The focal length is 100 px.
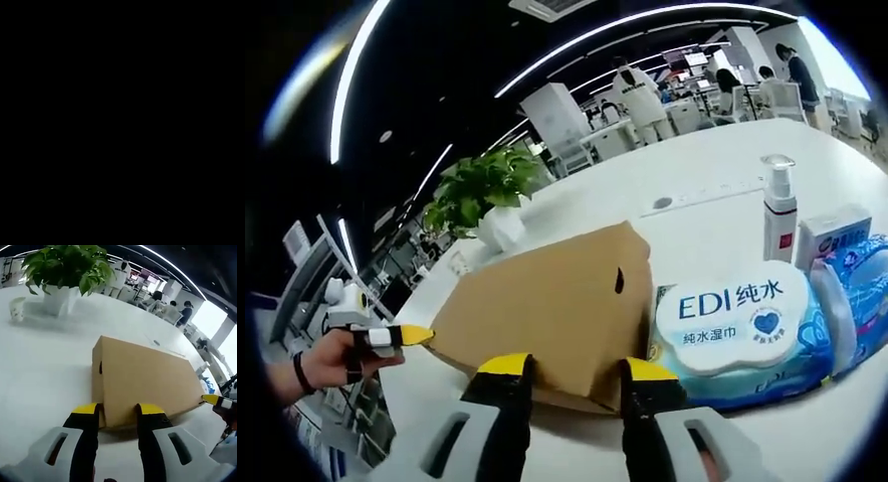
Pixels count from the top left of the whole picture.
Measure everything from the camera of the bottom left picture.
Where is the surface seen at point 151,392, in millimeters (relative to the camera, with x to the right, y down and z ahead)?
(47, 42, 142)

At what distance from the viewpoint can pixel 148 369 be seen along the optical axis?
0.166 meters

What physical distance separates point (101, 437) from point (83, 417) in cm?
11.2

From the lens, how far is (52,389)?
6.79 inches

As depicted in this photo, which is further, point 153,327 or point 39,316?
point 153,327

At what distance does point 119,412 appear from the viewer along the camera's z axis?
0.108 meters

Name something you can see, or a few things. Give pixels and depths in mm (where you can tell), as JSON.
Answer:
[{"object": "closed cardboard shoe box", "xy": [143, 378], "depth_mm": 150}, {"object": "potted plant", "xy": [64, 274]}]

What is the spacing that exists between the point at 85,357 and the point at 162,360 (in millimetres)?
186

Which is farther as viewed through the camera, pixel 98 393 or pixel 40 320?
pixel 40 320

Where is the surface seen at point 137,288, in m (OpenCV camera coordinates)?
(0.645, -2.437, 2.749)

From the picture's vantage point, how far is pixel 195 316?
157.93 inches

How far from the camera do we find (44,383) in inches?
6.73

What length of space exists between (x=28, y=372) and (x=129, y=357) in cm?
21.5

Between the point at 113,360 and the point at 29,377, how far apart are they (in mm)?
184

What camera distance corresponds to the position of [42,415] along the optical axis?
132mm

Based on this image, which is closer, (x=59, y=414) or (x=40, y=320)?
(x=59, y=414)

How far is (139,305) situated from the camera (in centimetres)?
250.4

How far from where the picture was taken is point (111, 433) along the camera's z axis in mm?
164
